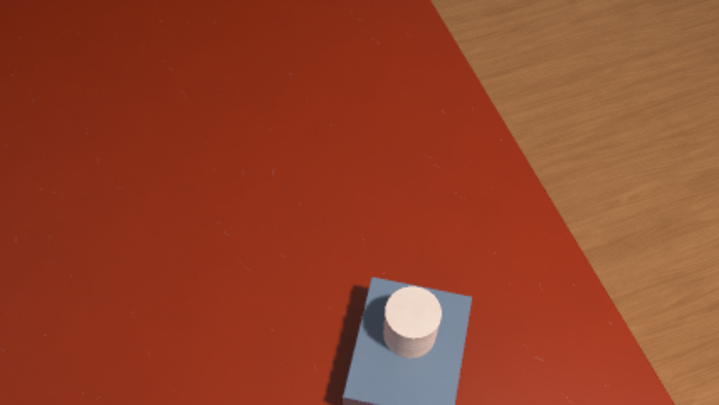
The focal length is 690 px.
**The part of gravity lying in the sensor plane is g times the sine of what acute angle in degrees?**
33

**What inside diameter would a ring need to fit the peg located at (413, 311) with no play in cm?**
4.4

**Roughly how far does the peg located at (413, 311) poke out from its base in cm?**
4.4

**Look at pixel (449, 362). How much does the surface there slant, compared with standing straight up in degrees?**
90

